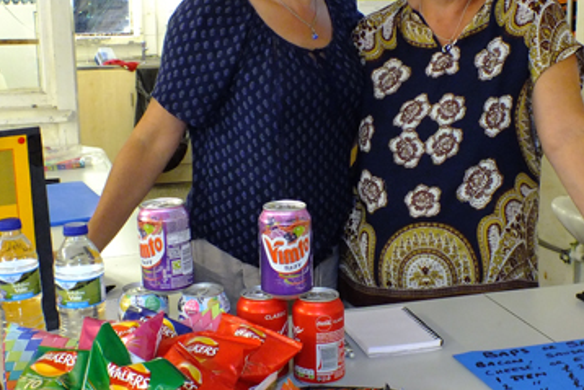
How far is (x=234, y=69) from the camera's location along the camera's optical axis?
1700 millimetres

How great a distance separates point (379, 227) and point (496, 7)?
19.6 inches

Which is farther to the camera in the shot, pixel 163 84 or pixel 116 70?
pixel 116 70

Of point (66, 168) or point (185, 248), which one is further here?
point (66, 168)

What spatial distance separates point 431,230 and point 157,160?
22.1 inches

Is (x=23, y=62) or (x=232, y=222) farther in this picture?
(x=23, y=62)

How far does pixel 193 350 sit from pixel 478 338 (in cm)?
55

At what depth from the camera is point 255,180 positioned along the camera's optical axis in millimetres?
1716

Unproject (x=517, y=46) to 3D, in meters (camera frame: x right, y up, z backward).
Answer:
(0.44, 0.29, -1.73)

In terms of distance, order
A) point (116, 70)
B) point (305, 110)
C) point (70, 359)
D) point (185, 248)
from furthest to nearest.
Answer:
point (116, 70) > point (305, 110) > point (185, 248) > point (70, 359)

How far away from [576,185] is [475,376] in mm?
583

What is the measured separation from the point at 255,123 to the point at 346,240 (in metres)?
0.34

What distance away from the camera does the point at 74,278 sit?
50.7 inches

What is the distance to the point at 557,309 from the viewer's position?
5.11 feet

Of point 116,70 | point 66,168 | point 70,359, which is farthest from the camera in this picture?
point 116,70

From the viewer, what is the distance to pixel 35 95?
3172mm

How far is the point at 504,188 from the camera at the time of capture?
1750mm

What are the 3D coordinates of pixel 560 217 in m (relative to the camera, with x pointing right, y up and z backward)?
(0.80, -0.07, -2.61)

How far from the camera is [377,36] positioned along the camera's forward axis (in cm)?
183

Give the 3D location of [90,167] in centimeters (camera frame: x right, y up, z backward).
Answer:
(-69, 10, -305)

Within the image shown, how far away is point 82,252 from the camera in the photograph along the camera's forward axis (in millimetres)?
1319

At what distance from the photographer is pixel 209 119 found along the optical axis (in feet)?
5.69

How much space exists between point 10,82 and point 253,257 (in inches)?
70.4
